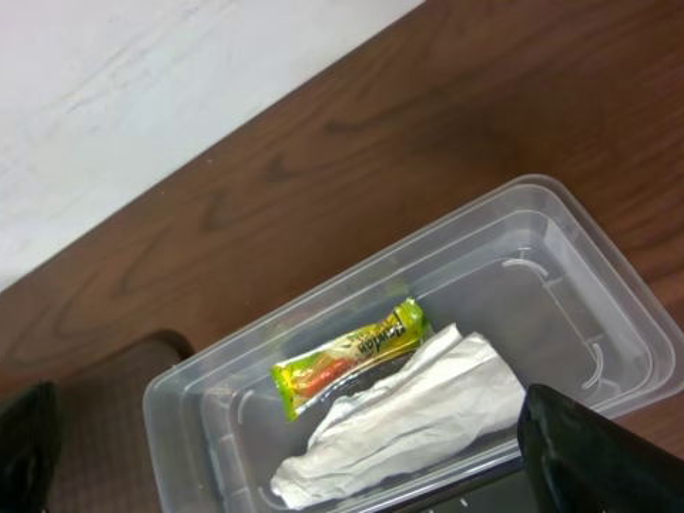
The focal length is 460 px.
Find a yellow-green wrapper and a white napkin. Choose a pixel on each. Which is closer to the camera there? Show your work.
Yellow-green wrapper: at (319, 369), depth ≈ 36.4 cm
White napkin: at (408, 422), depth ≈ 32.8 cm
Comparison: 32.8 < 36.4
Closer: white napkin
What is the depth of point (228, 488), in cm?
39.9
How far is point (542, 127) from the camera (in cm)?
37.3
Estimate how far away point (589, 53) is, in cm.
37.4
